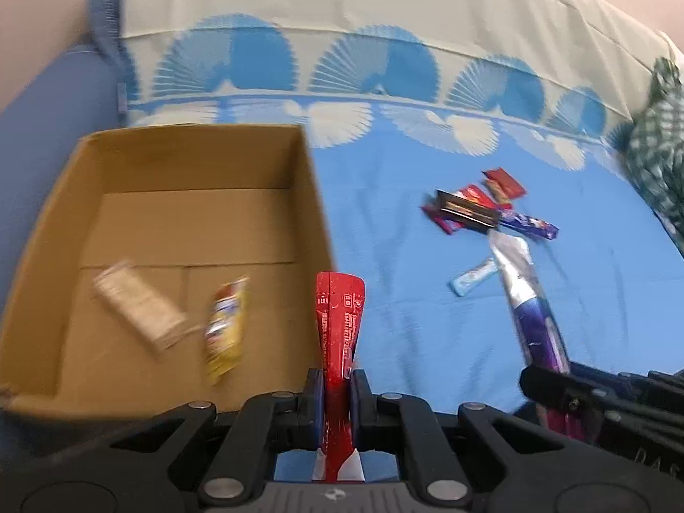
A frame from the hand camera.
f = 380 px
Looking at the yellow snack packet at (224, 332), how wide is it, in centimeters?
About 3.5cm
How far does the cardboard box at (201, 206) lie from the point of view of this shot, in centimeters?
About 46.7cm
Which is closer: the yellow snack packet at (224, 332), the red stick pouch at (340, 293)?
The red stick pouch
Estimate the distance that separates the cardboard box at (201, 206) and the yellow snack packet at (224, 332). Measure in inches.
About 8.2in
